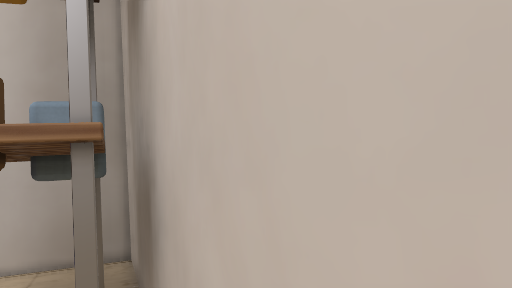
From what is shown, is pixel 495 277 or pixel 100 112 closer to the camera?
pixel 495 277

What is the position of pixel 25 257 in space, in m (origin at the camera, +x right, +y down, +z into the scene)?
(-0.769, 0.378, 1.365)

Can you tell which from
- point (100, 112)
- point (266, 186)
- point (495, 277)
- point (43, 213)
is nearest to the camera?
point (495, 277)

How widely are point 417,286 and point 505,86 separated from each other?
0.158 feet

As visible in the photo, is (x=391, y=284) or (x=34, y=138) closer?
(x=391, y=284)

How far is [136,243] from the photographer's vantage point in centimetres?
113.6

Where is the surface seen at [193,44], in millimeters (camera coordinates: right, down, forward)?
(-48, -77, 315)

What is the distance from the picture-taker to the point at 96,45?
149.6 centimetres

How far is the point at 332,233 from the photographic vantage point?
0.128m

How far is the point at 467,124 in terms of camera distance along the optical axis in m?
0.078

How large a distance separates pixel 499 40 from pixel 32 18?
164.5 cm

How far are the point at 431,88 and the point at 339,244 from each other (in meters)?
0.058

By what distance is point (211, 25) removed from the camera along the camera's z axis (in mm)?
261

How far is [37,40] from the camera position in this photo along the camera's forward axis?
143.2 centimetres

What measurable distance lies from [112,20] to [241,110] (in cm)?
148.2

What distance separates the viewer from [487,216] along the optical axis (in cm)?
7.5

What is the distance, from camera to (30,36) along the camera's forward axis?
1.425m

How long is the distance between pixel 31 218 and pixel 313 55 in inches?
58.82

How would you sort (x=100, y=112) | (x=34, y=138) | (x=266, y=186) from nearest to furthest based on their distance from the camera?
(x=266, y=186) < (x=34, y=138) < (x=100, y=112)

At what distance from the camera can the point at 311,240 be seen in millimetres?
141

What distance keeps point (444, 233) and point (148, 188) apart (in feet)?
2.235

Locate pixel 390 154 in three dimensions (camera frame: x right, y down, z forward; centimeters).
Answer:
(3.3, 0.3, 10.0)

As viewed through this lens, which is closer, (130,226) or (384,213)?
(384,213)
